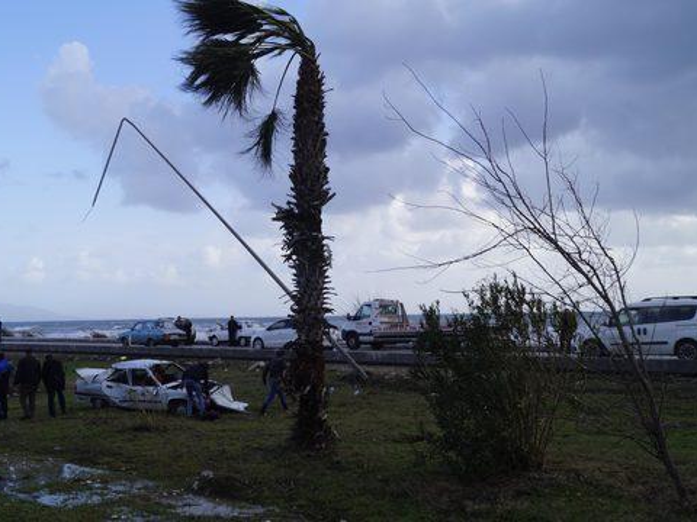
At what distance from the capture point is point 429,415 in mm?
18221

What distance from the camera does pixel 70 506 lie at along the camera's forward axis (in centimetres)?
1061

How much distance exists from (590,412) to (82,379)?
15055 mm

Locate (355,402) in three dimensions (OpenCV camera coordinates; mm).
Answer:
(160, 3526, 21498)

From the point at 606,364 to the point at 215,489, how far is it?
10261mm

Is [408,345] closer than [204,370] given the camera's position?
No

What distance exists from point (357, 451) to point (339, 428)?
305cm

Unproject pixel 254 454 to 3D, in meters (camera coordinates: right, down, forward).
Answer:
(-1.50, 3.11, 13.77)

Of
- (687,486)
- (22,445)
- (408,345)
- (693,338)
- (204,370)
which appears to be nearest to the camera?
(687,486)

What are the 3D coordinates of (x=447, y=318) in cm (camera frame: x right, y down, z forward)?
(133, 77, 1162)

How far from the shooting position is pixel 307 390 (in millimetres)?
13500

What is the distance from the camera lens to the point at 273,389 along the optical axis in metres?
20.3

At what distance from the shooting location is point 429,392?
11671 millimetres

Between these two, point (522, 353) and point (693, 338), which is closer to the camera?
point (522, 353)

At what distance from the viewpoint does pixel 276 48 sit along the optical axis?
550 inches

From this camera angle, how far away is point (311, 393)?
13519 mm

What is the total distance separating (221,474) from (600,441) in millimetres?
6025

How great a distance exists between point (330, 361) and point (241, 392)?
22.0ft

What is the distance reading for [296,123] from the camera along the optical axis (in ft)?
45.2

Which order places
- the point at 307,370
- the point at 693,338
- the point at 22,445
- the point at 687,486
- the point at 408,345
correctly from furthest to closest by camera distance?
the point at 408,345, the point at 693,338, the point at 22,445, the point at 307,370, the point at 687,486

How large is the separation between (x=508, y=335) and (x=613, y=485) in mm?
2112

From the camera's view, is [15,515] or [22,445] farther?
[22,445]

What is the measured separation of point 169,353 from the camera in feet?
119
